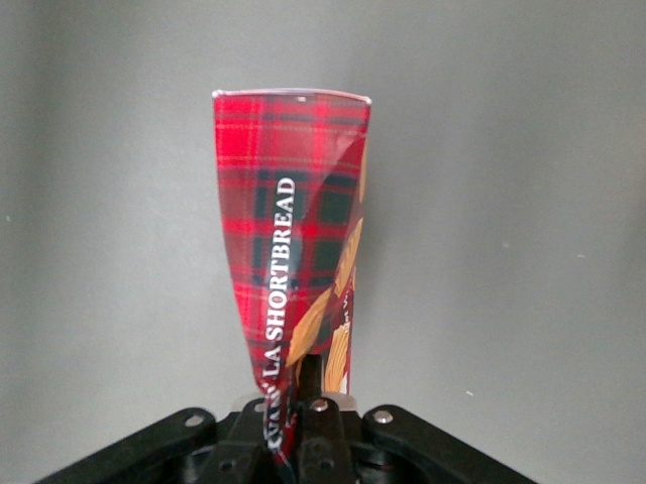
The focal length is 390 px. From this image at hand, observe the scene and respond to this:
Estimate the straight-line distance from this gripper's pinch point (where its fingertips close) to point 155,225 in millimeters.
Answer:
343

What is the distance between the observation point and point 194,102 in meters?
0.43

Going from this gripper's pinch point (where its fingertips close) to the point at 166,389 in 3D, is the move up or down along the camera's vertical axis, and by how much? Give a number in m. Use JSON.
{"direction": "down", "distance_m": 0.124}

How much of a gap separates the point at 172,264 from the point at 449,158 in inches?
13.99

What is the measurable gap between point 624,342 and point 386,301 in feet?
1.20

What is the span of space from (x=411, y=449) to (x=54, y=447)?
554 millimetres

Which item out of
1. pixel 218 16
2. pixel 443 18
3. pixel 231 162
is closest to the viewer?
pixel 231 162

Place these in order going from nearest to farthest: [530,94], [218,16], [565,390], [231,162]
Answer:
[231,162]
[218,16]
[530,94]
[565,390]

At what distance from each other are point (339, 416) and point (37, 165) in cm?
45.5

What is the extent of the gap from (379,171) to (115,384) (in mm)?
410

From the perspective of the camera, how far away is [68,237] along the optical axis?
433 mm

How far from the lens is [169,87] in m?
0.42

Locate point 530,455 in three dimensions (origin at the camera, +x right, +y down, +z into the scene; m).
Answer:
(0.304, 0.310, 0.579)

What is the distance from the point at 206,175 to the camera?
1.452 ft

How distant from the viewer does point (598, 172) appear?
1.667 ft

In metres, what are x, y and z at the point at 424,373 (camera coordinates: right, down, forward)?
(0.133, 0.171, 0.528)

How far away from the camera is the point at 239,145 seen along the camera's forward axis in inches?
3.56

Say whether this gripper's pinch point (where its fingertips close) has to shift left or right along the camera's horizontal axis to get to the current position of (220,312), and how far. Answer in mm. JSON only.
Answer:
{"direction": "left", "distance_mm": 115}

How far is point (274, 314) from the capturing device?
0.09m

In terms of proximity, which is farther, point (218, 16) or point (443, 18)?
point (443, 18)

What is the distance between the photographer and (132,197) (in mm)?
435

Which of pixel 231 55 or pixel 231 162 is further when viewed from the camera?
pixel 231 55

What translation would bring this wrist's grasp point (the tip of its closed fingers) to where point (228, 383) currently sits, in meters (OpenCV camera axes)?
(-0.111, 0.120, 0.328)

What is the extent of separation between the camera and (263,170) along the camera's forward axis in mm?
90

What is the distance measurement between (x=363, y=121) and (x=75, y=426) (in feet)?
1.82

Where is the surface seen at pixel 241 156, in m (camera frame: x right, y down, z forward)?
(-0.020, -0.021, 0.091)

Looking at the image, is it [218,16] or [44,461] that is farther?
[44,461]
